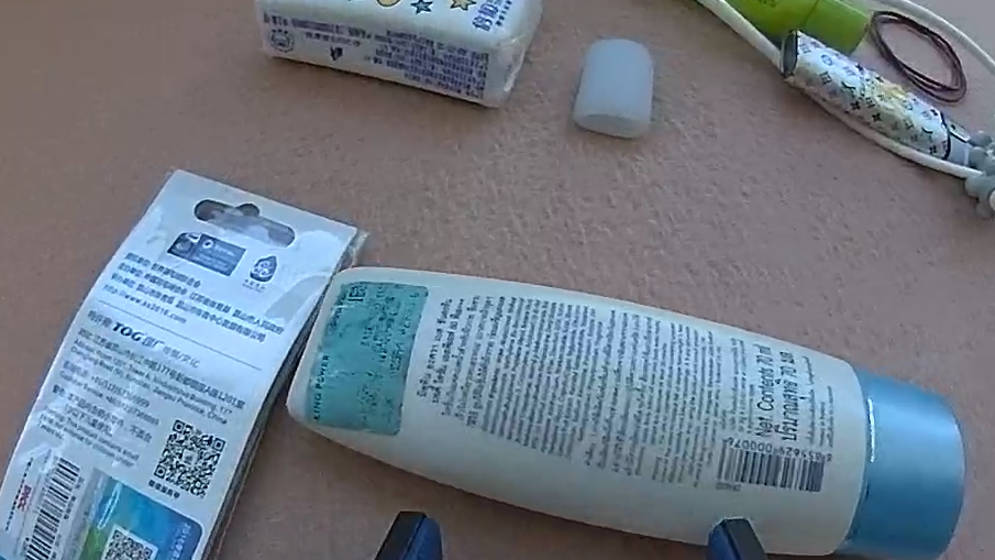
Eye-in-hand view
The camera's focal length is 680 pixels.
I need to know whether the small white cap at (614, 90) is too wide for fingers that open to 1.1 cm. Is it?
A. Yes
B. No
A.
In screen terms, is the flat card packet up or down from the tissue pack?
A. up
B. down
B.
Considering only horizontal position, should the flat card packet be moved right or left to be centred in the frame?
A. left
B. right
B.
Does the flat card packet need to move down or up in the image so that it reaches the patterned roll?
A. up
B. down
A.
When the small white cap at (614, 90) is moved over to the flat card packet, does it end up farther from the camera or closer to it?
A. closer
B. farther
A.
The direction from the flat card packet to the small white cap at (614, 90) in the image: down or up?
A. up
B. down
A.
